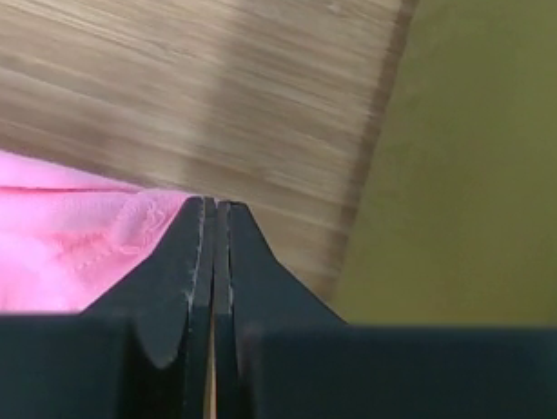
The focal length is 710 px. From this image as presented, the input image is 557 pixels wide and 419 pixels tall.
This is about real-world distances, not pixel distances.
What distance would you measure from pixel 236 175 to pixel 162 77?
0.154 feet

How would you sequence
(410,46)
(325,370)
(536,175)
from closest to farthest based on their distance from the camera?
1. (325,370)
2. (536,175)
3. (410,46)

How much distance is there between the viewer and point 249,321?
0.285ft

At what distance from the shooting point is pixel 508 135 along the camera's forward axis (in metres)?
0.165

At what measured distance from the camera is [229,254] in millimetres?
113

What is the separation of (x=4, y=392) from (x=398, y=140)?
0.736ft

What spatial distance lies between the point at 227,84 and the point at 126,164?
1.97 inches

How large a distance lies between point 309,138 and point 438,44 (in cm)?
6.8

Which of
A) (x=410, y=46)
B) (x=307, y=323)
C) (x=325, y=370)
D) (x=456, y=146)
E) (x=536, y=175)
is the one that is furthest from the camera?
(x=410, y=46)

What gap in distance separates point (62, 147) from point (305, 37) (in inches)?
4.15

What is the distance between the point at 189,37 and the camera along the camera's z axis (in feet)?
0.878

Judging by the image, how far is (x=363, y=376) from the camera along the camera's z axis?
3.5 centimetres

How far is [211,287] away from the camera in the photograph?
0.099 metres

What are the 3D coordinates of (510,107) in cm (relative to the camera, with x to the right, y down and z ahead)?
(5.4, -2.4, 17.0)

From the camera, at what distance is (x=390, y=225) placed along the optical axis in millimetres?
226

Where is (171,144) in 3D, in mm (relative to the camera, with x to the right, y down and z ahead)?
(-40, -25, 265)

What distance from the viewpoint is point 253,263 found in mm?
108

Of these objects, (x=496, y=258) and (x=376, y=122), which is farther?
(x=376, y=122)

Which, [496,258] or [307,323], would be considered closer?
[307,323]

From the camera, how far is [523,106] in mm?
162

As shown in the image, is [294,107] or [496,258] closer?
[496,258]

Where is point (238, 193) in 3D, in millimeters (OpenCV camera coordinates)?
(-16, -7, 273)
